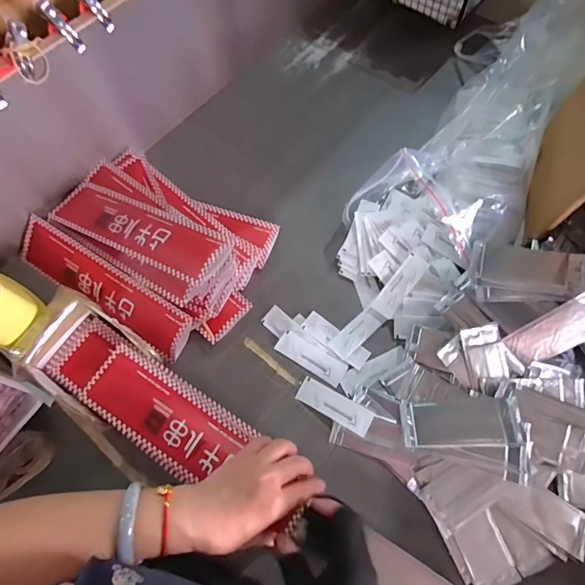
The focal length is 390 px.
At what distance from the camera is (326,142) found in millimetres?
659

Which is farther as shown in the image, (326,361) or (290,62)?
(290,62)

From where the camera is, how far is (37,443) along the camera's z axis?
3.355ft

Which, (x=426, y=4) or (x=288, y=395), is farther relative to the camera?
(x=426, y=4)

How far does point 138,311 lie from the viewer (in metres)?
0.503

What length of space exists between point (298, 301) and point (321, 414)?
15.0 centimetres

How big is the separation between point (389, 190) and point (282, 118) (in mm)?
232

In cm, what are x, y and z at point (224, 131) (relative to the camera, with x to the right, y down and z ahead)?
(-11.3, -27.0, 65.7)

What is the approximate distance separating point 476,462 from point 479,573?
110 millimetres

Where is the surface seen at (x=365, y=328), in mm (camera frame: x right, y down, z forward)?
(95, 47, 510)

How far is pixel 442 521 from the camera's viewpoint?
0.415 m

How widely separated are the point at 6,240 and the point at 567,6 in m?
0.769

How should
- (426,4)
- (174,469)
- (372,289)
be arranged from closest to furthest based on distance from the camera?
(174,469) < (372,289) < (426,4)

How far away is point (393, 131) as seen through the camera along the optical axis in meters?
0.645

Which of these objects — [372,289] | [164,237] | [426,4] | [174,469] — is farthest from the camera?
[426,4]

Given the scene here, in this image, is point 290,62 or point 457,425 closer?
point 457,425

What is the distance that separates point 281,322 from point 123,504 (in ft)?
0.868

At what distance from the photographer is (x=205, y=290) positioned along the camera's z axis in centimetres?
46.6

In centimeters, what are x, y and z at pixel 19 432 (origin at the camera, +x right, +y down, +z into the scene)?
(-72.8, 37.4, 104.4)

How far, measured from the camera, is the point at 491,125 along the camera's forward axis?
1.732 ft

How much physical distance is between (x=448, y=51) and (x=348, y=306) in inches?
20.61

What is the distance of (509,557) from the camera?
40.9 centimetres

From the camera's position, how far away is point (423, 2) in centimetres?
64.0
